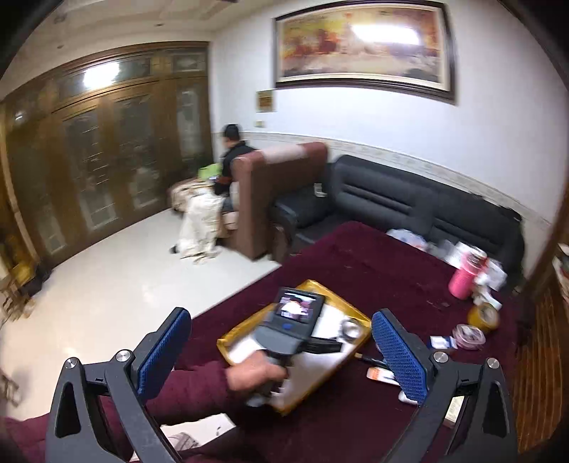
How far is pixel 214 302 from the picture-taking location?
4.963 feet

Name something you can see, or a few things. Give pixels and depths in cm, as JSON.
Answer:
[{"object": "person", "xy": [231, 157], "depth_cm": 158.7}, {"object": "black sofa", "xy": [409, 207], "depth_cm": 143.0}, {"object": "tray", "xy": [228, 344], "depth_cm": 46.4}]

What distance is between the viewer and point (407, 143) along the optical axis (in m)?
1.442

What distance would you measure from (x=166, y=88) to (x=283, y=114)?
5.668 feet

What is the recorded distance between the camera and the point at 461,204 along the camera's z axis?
117.0cm

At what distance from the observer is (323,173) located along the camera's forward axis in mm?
1928

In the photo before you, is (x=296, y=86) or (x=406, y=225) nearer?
(x=406, y=225)

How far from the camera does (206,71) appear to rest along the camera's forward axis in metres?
2.391

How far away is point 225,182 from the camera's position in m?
1.756

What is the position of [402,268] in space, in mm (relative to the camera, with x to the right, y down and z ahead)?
(438, 81, 703)

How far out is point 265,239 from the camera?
1.876 metres

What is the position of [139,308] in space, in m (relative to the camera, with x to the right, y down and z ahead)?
(-1.112, 0.489, 1.406)

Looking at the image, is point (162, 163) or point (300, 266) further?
point (162, 163)

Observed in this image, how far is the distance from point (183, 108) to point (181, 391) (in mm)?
3354

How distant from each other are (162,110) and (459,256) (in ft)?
11.640

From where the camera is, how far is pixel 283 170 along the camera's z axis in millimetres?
1645

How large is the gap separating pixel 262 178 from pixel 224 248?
2.780ft

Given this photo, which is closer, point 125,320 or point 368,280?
point 368,280
